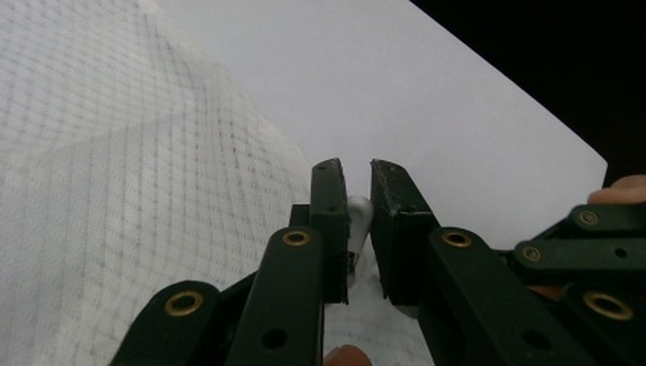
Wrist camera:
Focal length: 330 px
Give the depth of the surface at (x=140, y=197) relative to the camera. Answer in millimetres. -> Estimated at 143 mm.
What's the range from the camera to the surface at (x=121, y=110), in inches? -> Roughly 6.3 in.
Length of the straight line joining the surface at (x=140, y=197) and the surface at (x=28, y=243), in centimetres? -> I'd say 4.0 cm.
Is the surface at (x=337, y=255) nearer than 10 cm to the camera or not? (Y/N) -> Y
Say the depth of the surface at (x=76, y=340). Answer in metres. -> I'd estimate 0.113 m.
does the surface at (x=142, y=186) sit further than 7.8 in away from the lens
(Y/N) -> N
